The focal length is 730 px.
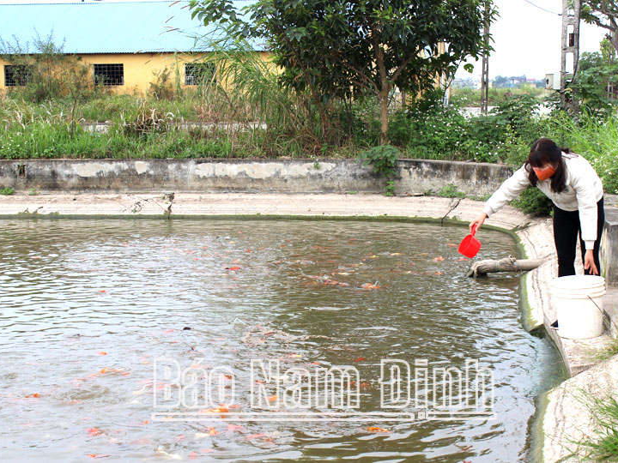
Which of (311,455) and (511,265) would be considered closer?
(311,455)

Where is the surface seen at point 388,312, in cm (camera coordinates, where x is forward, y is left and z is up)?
(702, -77, -78)

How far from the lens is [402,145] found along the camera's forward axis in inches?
591

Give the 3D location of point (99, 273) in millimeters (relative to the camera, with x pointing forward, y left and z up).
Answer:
(8892, 2530, -515)

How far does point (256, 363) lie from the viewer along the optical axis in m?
5.66

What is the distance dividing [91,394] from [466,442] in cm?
257

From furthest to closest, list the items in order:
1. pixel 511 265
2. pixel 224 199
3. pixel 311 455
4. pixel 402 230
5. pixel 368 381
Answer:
pixel 224 199 → pixel 402 230 → pixel 511 265 → pixel 368 381 → pixel 311 455

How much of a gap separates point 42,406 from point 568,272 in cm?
414

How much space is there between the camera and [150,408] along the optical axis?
191 inches

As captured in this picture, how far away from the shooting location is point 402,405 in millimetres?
4859

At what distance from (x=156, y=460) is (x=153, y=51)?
2643 centimetres

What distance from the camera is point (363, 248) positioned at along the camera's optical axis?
33.7ft

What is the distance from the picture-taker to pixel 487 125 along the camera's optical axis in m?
13.9

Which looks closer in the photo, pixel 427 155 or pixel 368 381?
pixel 368 381

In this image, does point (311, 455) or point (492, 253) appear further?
point (492, 253)

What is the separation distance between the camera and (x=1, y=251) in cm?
1041

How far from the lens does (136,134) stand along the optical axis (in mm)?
15919

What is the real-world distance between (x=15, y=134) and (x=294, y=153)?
598 centimetres

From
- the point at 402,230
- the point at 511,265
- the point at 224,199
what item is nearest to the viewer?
the point at 511,265

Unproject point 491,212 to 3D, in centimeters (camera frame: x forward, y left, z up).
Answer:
(578, -145, 15)

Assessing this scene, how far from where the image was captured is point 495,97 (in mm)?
41532

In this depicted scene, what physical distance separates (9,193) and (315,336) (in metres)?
10.5

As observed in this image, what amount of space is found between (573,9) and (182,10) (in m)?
21.1
